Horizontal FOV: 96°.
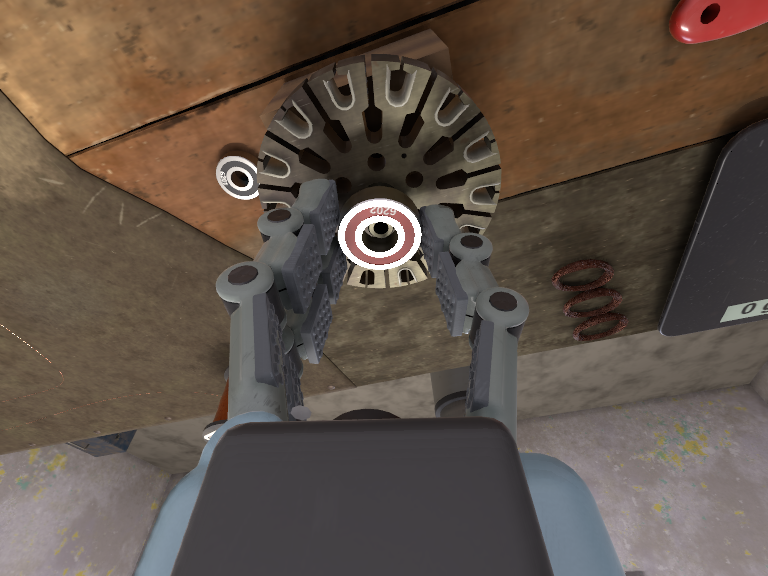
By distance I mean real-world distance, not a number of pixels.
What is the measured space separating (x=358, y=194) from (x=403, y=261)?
34mm

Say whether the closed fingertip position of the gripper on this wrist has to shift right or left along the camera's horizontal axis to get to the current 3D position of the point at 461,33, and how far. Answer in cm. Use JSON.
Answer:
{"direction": "right", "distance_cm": 4.5}

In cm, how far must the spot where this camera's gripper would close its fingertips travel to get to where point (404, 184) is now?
3.2

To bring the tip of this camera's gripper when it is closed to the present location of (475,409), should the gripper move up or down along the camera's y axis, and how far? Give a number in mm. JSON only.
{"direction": "down", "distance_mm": 50}

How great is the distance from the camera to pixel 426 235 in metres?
0.14

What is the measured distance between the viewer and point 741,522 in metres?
1.56

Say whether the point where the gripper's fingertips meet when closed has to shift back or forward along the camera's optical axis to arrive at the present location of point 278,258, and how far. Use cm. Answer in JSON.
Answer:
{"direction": "back", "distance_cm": 4.6}

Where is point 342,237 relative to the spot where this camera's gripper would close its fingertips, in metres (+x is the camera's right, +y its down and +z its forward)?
(-0.016, 0.001, -0.002)

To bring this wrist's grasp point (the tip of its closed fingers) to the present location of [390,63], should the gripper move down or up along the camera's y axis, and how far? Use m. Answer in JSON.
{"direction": "up", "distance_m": 0.061}

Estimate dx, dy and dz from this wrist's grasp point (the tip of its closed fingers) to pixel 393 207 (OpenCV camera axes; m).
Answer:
(0.005, -0.009, -0.011)

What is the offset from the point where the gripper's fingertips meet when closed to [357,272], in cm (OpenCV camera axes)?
(-1.3, 1.3, 5.0)

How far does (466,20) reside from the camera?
19.1 cm

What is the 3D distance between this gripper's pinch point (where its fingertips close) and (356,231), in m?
0.01

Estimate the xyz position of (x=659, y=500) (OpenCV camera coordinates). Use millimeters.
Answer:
(1347, 1039, 1695)

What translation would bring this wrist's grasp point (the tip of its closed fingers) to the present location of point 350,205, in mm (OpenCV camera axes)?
(-12, -11, -9)

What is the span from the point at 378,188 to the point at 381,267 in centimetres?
3.4

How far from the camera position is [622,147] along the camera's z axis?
241 millimetres

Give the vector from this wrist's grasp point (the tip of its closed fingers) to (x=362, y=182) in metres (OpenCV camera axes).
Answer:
(-0.008, -0.027, 0.014)

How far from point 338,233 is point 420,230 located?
33mm

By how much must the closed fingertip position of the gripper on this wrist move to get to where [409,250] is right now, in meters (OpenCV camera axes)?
(0.012, 0.005, 0.004)
